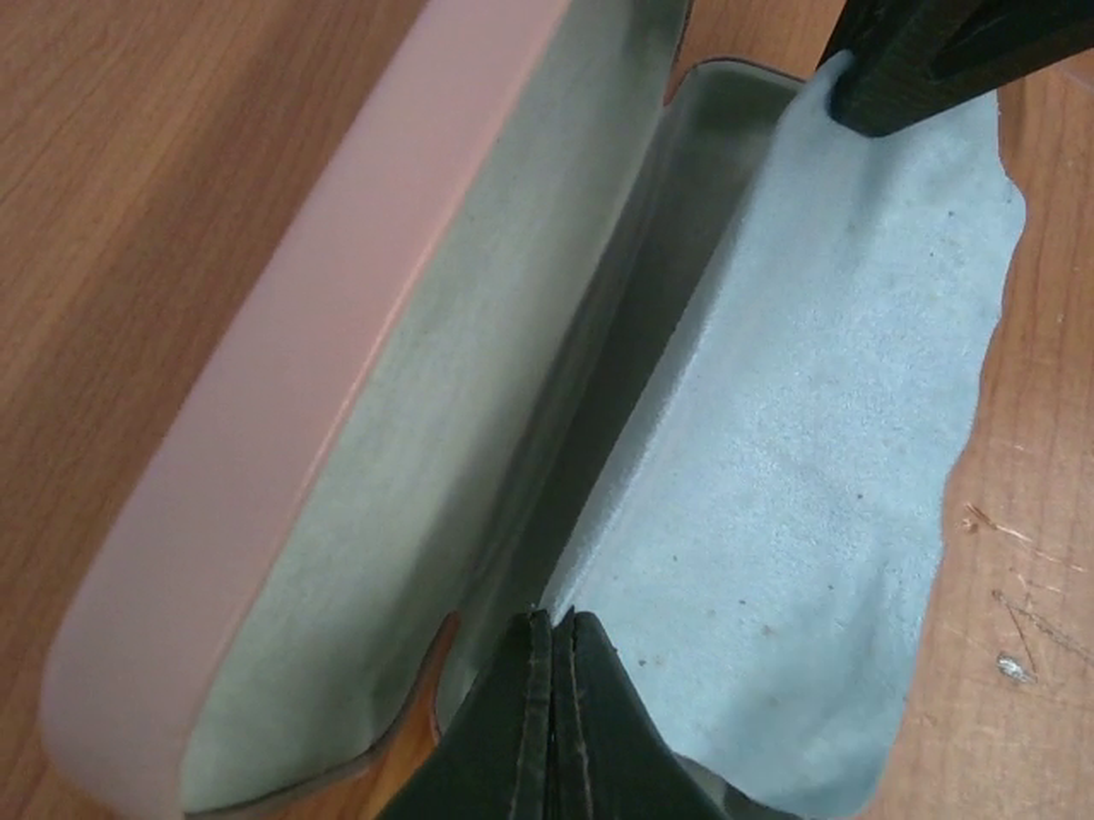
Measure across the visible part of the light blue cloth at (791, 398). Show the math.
Actual size ~ 12.0 cm
Opposite edges: (696, 760), (861, 137)
Size in the image = sqrt((861 - 696)**2 + (760 - 137)**2) = 644 px
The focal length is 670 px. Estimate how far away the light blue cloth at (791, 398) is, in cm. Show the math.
Distance = focal length * actual size / size in the image = 670 * 12.0 / 644 = 12.5 cm
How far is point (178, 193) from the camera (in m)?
0.15
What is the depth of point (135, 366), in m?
0.14
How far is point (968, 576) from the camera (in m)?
0.14
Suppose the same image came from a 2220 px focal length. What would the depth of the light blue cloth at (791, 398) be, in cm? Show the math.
Distance = focal length * actual size / size in the image = 2220 * 12.0 / 644 = 41.4 cm
